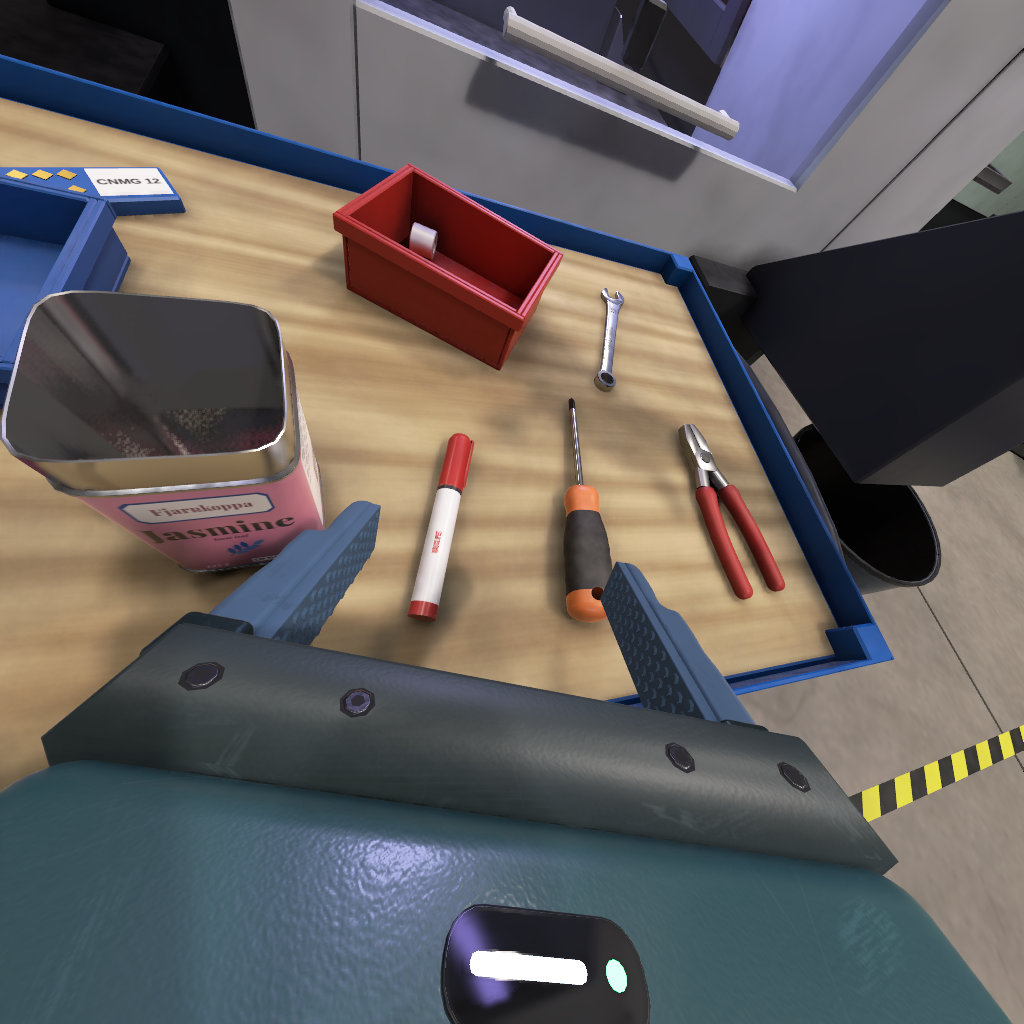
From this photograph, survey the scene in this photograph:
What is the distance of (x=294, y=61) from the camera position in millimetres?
491

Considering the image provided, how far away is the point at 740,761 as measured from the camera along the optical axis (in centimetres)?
6.1

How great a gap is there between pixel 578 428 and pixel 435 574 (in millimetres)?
194

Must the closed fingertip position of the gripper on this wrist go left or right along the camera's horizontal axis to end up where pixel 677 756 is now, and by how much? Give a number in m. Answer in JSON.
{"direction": "right", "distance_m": 0.032}

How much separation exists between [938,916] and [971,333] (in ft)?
5.28

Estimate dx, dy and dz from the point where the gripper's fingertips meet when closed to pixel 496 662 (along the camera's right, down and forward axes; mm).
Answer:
(-4, 76, 80)

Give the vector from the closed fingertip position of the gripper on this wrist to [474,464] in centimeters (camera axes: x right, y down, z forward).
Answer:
(-2.3, -5.4, 13.7)

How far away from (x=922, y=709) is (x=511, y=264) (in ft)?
6.79

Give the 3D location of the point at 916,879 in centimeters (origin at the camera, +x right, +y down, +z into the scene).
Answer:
(118.4, 107.5, 108.7)

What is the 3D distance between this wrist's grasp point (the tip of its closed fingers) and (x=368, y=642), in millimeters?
115

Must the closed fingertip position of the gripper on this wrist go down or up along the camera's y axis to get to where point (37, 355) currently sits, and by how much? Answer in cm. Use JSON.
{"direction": "up", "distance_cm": 7.0}

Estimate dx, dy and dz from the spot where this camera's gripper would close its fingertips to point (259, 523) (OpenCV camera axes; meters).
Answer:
(-0.111, -0.012, 0.020)

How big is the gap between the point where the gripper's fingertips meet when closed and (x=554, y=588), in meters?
0.12

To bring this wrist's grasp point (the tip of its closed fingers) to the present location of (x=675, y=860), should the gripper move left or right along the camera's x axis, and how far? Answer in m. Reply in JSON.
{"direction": "right", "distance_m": 0.026}

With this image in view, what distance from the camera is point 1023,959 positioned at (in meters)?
1.08

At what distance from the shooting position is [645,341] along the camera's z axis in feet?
1.43

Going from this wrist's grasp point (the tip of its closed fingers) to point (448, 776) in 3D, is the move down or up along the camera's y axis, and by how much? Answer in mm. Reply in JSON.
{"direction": "down", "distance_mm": 16}

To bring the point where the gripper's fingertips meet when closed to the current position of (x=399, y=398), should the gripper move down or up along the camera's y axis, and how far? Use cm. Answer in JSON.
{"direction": "up", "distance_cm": 10.7}

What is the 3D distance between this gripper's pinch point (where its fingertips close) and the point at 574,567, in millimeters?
112

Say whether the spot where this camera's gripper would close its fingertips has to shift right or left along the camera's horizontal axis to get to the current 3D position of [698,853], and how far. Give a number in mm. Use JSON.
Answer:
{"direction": "right", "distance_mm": 30}
